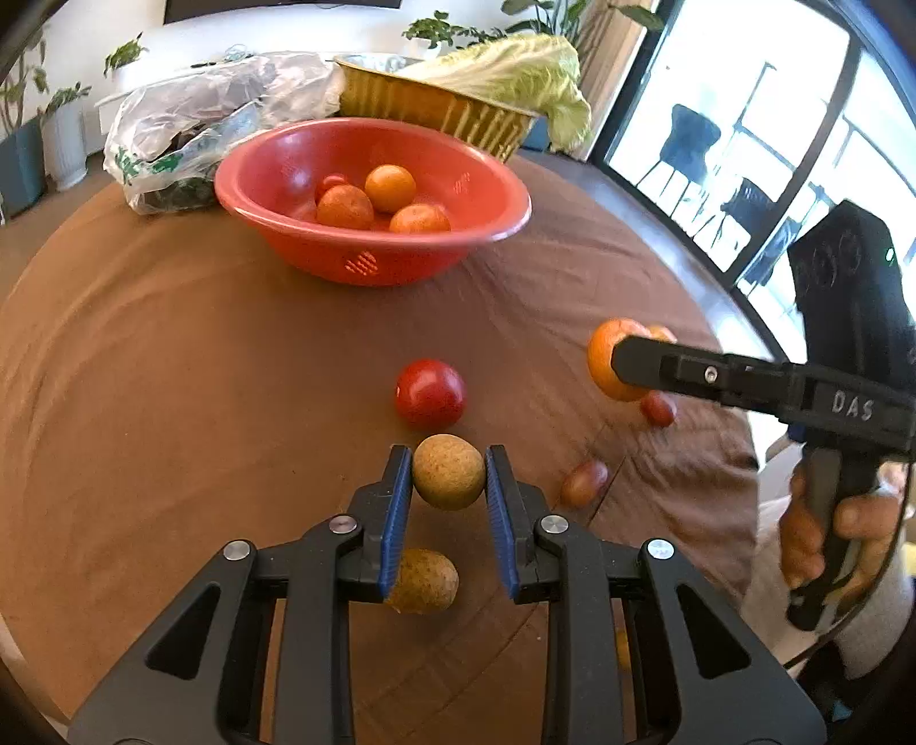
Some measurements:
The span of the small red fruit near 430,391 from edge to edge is 2.9 centimetres.
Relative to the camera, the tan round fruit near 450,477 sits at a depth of 10.9 centimetres.
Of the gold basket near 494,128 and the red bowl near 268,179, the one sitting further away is the gold basket.
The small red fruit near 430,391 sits 14.0 centimetres from the camera.
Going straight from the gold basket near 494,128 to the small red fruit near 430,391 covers 27.2 centimetres.
